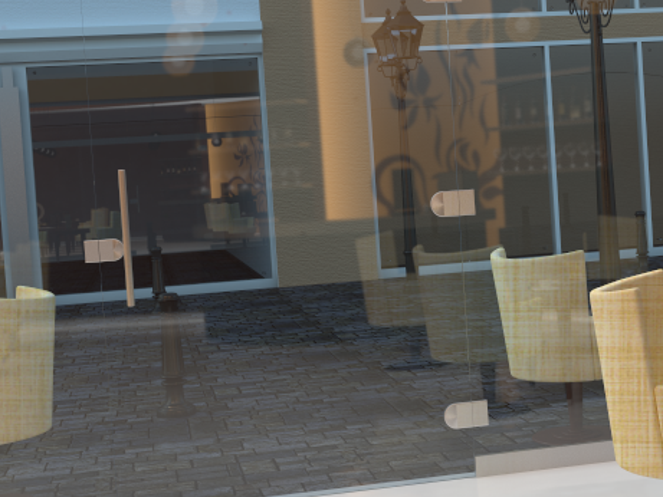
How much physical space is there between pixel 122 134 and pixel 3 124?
50cm

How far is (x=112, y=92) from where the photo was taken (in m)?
5.70

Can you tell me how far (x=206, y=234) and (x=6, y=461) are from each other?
1301mm

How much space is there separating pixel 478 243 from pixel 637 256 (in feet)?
2.64

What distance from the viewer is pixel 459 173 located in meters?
5.94

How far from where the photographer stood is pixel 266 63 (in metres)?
5.79

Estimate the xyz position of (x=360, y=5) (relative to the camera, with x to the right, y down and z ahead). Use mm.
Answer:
(133, -1119, 5837)

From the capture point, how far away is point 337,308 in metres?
5.89

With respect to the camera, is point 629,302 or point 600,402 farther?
point 600,402

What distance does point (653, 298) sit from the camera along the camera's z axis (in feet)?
16.0

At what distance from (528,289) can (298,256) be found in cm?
111

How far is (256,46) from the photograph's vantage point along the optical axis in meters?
5.78

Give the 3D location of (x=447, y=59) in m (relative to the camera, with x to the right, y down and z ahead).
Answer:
(0.54, -0.88, 5.91)

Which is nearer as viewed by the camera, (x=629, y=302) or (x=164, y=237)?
(x=629, y=302)

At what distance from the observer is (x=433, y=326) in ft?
19.5

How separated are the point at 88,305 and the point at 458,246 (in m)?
1.69

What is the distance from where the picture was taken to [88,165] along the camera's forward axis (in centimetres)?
570

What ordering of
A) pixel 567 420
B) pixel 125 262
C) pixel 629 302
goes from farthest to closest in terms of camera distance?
pixel 567 420 → pixel 125 262 → pixel 629 302

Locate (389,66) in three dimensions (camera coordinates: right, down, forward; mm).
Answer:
(267, -841, 5872)

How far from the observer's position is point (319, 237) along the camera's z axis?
19.2 ft

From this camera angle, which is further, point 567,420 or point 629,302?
point 567,420

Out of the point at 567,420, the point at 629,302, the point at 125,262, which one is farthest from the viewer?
the point at 567,420

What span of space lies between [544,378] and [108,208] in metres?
2.17
